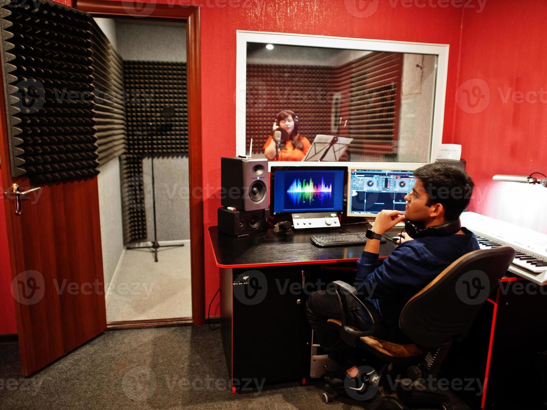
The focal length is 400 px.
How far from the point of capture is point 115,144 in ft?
12.7

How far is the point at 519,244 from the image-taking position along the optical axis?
202 cm

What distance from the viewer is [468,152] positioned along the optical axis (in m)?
2.97

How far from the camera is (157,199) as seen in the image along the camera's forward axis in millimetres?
4592

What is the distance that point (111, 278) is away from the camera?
366 centimetres

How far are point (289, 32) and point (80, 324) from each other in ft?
7.96

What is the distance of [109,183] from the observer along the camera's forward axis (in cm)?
371

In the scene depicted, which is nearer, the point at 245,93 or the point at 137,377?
the point at 137,377

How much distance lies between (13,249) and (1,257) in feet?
1.94

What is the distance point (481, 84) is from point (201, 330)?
2.69 m

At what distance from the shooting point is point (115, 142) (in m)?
3.88

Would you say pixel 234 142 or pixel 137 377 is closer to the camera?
pixel 137 377

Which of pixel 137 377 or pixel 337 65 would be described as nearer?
pixel 137 377

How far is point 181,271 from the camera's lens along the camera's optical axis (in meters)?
3.99

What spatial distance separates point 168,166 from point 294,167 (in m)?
2.34

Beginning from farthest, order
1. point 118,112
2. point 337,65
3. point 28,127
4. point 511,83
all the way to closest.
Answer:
point 118,112 > point 337,65 > point 511,83 > point 28,127

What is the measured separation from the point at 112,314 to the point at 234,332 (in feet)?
4.70

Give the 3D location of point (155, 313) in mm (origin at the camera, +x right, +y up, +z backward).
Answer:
(-919, -852, -3136)

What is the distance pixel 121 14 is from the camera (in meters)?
2.56

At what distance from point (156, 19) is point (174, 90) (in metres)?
1.83

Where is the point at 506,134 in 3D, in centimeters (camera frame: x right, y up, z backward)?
(153, 46, -259)

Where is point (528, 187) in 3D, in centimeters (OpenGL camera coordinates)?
(155, 11, -240)

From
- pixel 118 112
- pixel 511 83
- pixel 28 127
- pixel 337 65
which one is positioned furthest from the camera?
pixel 118 112
